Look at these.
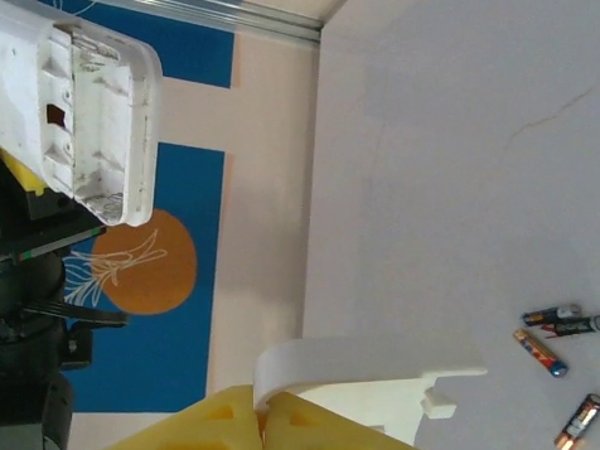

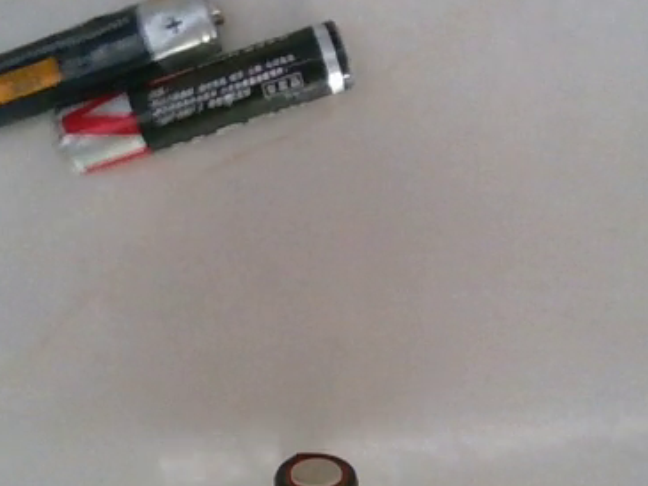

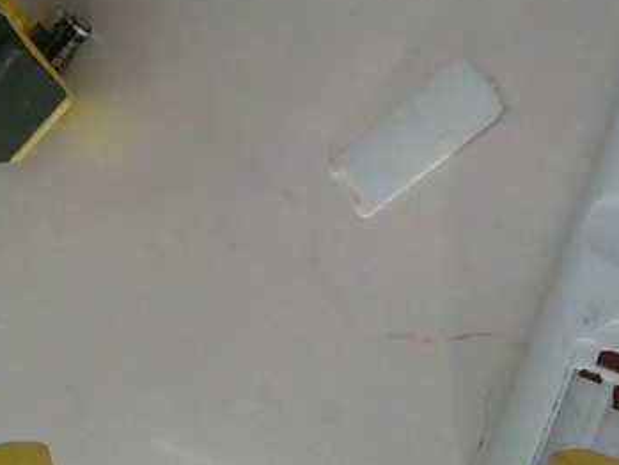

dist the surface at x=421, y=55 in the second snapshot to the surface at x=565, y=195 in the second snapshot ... 0.032 m
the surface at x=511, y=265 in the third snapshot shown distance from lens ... 0.224 m
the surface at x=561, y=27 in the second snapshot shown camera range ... 0.108 m
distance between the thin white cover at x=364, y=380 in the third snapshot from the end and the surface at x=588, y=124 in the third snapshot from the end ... 0.332 m
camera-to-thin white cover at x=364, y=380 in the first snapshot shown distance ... 0.087 m
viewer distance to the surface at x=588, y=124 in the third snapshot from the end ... 0.348 m
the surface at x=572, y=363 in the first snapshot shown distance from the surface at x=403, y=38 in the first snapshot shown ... 0.398 m
